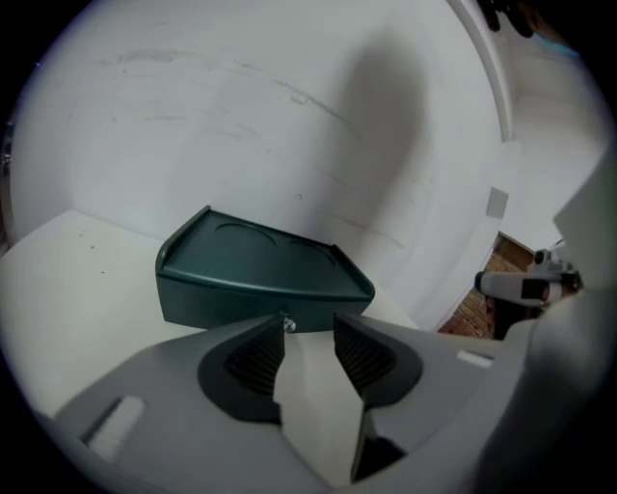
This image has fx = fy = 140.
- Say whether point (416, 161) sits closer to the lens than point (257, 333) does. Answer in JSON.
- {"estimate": false}
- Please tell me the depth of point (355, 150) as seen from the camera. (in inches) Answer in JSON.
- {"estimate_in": 8.7}
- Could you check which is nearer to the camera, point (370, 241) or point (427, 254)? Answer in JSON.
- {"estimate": "point (370, 241)"}
